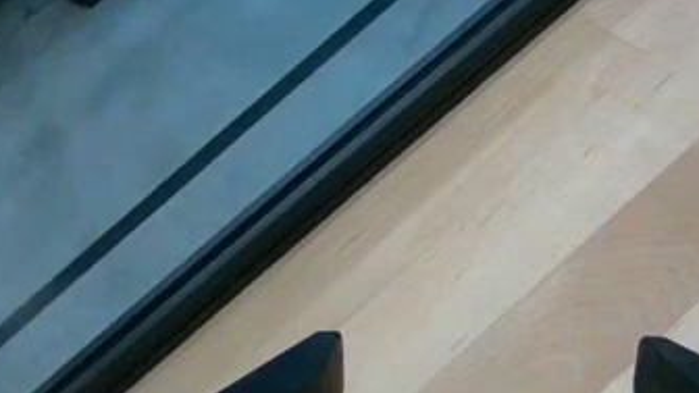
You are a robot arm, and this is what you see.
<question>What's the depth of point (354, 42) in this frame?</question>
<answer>1807mm</answer>
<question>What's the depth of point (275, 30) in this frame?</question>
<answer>1998mm</answer>
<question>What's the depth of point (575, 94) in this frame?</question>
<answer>292mm</answer>
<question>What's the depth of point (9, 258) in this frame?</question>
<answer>1950mm</answer>
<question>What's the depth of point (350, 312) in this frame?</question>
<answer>283mm</answer>
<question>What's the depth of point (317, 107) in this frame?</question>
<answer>1731mm</answer>
